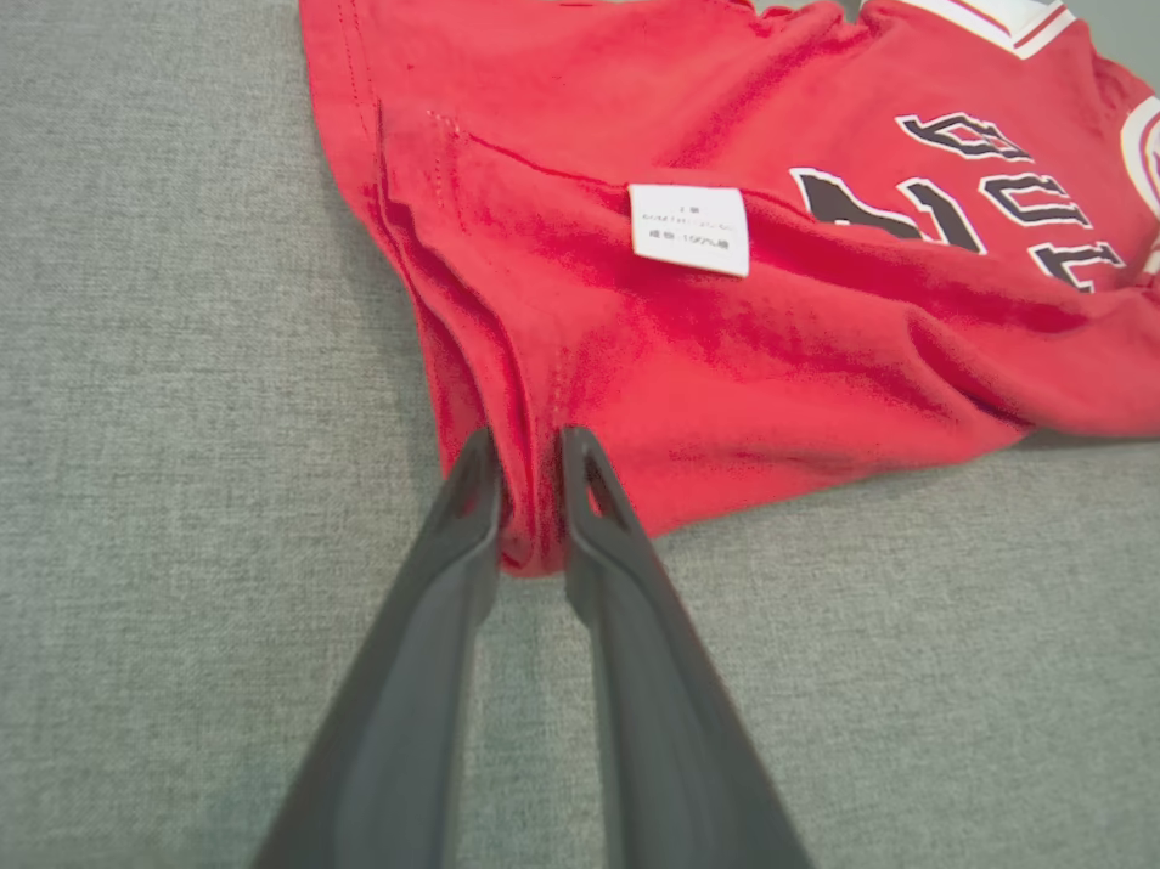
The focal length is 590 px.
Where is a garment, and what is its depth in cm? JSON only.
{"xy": [975, 302], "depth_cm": 17.4}
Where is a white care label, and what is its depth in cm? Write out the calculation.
Position in the image: (688, 220)
Opposite edges: (632, 225), (746, 233)
Size in pixels = √((746 − 632)² + (233 − 225)²) = 114 px
True size ≈ 2.8 cm
Depth = focal length × true size / size in pixels = 590 × 2.8 / 114 = 14.5 cm
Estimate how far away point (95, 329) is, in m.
0.13
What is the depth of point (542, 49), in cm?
19.2
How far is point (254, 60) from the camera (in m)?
0.18
